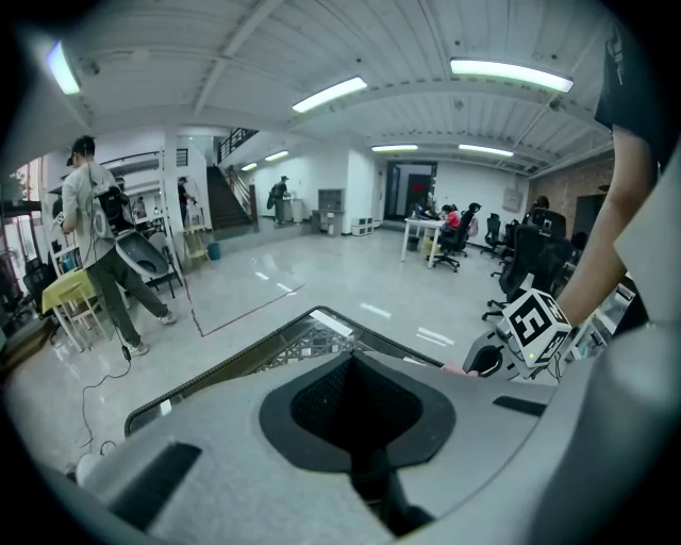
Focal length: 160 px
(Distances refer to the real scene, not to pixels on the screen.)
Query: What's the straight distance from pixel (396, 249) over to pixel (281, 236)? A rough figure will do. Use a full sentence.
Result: The straight-line distance between pixel (396, 249) and pixel (281, 236) is 2.8 m.
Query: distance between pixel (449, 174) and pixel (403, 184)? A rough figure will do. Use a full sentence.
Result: The real-world distance between pixel (449, 174) and pixel (403, 184) is approximately 1.8 m.
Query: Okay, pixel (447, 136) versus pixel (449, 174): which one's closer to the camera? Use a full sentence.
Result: Of pixel (449, 174) and pixel (447, 136), the one nearer the lens is pixel (447, 136).
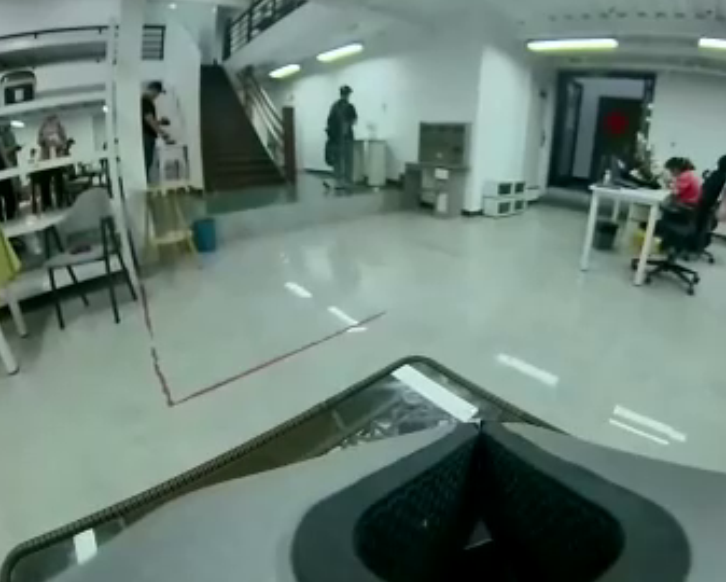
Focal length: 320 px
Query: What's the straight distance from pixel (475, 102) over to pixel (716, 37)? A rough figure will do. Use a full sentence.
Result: The straight-line distance between pixel (475, 102) and pixel (716, 37) is 3.0 m.
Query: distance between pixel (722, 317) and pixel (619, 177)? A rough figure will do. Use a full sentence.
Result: The real-world distance between pixel (722, 317) and pixel (619, 177) is approximately 1.6 m.
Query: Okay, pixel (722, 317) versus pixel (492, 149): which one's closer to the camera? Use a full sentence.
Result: Of pixel (492, 149) and pixel (722, 317), the one nearer the lens is pixel (722, 317).
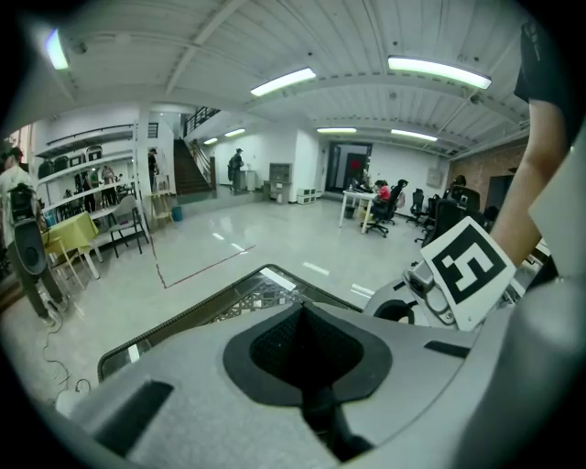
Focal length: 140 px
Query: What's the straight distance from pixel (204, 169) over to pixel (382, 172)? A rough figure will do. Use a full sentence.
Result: The straight-line distance between pixel (204, 169) and pixel (382, 172) is 7.1 m.
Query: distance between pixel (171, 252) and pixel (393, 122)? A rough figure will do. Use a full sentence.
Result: The real-world distance between pixel (171, 252) and pixel (393, 122) is approximately 5.6 m.
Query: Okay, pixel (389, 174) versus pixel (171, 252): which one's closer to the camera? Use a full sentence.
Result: Of pixel (171, 252) and pixel (389, 174), the one nearer the lens is pixel (171, 252).
